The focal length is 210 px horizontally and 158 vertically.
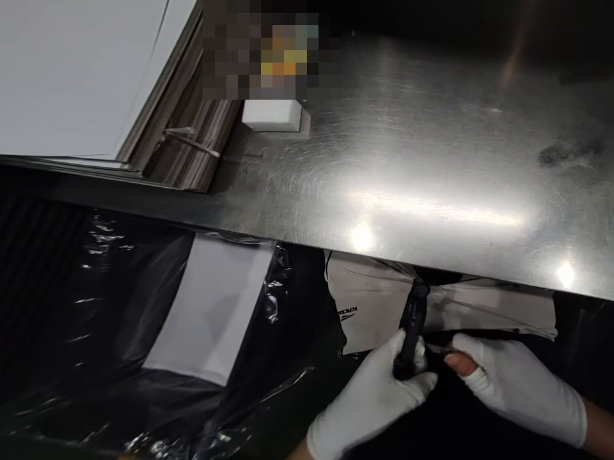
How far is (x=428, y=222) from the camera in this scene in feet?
0.740

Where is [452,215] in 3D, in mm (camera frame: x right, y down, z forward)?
(157, -23, 211)

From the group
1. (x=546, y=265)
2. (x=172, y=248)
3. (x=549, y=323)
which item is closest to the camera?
(x=546, y=265)

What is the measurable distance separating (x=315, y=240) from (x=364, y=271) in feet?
0.525

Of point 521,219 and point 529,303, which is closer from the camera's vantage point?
point 521,219

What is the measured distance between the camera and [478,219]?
0.194 metres

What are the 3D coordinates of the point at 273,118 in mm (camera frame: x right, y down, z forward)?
(-38, -183, 318)

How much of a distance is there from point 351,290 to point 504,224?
0.315 m

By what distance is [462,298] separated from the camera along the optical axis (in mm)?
304

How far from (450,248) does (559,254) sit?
0.134 meters

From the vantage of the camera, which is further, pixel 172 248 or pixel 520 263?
pixel 172 248

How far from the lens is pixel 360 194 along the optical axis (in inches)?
10.81

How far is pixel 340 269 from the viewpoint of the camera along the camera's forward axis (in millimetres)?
427

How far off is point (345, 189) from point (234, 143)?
0.177 m

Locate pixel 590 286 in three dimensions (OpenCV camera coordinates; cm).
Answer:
(29.8, 9.2, 12.2)

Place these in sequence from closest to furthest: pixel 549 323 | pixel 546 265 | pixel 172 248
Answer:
pixel 546 265 → pixel 549 323 → pixel 172 248

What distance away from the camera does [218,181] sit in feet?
1.232

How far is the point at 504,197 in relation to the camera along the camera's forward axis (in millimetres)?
180

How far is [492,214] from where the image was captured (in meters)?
0.186

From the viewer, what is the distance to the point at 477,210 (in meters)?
0.197

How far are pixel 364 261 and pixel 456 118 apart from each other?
344 mm

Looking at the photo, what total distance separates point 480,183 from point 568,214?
12.1 centimetres

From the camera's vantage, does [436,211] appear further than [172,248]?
No
